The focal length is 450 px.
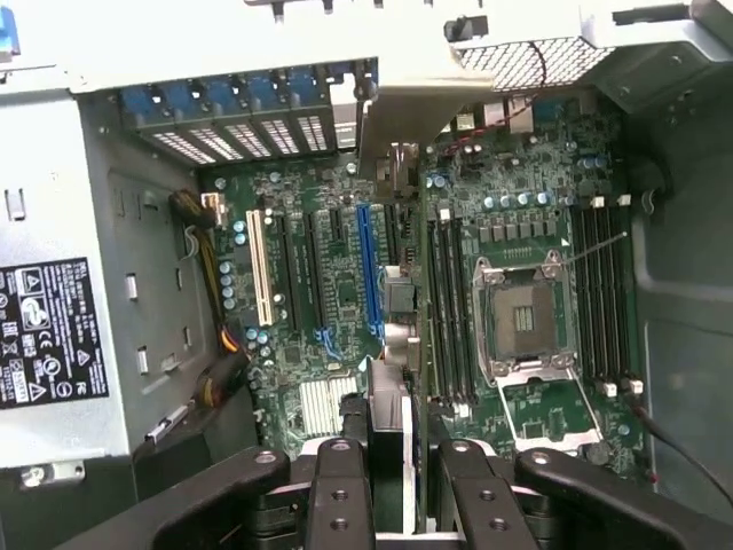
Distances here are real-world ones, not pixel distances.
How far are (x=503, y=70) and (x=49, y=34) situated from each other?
232 millimetres

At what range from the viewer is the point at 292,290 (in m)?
0.344

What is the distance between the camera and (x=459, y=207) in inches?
13.57

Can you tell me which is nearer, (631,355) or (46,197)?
(46,197)

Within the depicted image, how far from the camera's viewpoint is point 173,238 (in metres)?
0.287

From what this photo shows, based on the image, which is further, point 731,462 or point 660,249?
point 660,249

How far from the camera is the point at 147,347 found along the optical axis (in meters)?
0.236

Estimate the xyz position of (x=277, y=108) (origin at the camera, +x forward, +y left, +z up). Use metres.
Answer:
(0.235, 0.046, 0.090)

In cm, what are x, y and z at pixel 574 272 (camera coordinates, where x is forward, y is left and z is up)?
(35.1, -16.3, 0.7)

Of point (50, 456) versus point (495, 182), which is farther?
point (495, 182)

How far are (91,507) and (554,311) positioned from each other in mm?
322

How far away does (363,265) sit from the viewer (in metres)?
0.344

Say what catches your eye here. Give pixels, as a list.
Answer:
- card (402, 378)

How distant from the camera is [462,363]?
1.153 ft

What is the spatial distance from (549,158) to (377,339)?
192 mm

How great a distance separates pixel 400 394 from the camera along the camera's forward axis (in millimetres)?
132

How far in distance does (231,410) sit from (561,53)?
28.7 centimetres

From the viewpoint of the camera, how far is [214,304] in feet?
1.115
